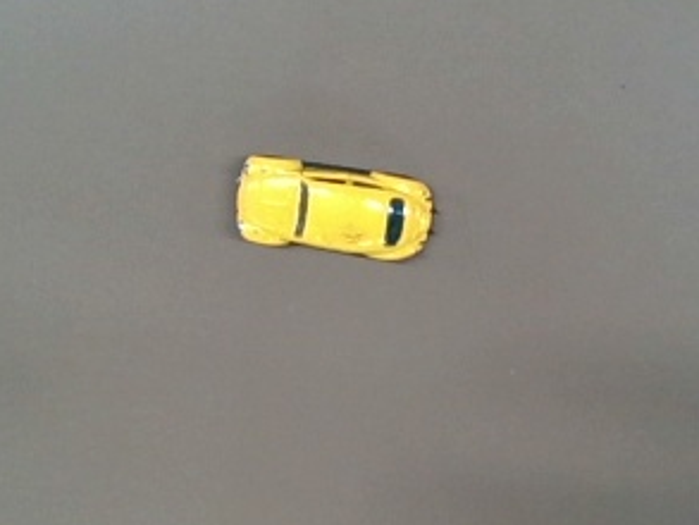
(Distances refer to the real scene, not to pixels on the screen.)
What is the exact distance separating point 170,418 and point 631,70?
0.328 m

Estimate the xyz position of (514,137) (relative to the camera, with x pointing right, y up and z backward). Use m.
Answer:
(0.090, 0.068, -0.509)

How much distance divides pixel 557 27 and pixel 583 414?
0.719ft

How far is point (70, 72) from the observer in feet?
1.689

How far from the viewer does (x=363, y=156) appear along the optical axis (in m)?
0.516

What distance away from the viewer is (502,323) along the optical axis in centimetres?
52.9

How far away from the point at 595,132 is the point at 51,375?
0.343 meters

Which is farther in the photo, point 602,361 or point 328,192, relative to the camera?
point 602,361

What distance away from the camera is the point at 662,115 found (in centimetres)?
50.3

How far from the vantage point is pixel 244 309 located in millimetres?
535

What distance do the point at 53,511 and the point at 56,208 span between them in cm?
18.9

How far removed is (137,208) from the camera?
20.76 inches

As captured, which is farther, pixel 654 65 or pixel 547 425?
pixel 547 425

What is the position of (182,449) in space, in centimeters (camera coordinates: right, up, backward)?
(-10.1, -11.3, -55.3)

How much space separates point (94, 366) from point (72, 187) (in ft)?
0.347

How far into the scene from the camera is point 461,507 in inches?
21.71

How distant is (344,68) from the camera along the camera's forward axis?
507mm

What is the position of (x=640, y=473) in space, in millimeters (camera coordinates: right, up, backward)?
(174, -126, -542)

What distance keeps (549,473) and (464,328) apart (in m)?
0.105

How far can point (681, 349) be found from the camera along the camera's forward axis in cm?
52.6

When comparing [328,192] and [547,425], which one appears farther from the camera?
[547,425]
